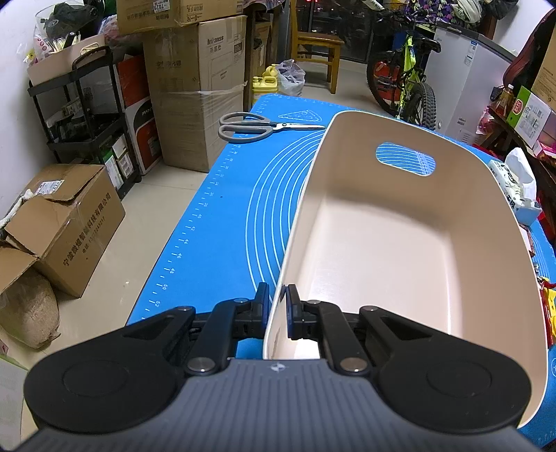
Q: Quick one: depth of the tabletop seen at <222, 222>? Tell me briefly.
A: Depth: 298 millimeters.
Q: Roughly how far is the bin seen at <399, 250> from the spot at pixel <86, 168> in the actual scene? Tell me briefly.
A: Just about 930 millimeters.
Q: Check which of the spot at pixel <250, 44> and the bin seen at <399, 250> is farther from the camera. Answer in a sentence.
A: I think the spot at pixel <250, 44>.
Q: What's nearer the camera in this picture, the spot at pixel <260, 333> or the spot at pixel <140, 47>? Answer in a sentence.
A: The spot at pixel <260, 333> is nearer.
Q: What depth would a depth sensor at the camera report for the spot at pixel <332, 55>? Answer in a sentence.
A: The depth is 1590 millimeters.
Q: Compare the depth of the spot at pixel <443, 316> and the spot at pixel <158, 183>. Which is farther? Answer in a sentence.
A: The spot at pixel <158, 183> is further.
Q: the depth at the spot at pixel <86, 168>? Answer in a sentence.
A: The camera is 693 millimeters from the spot at pixel <86, 168>.
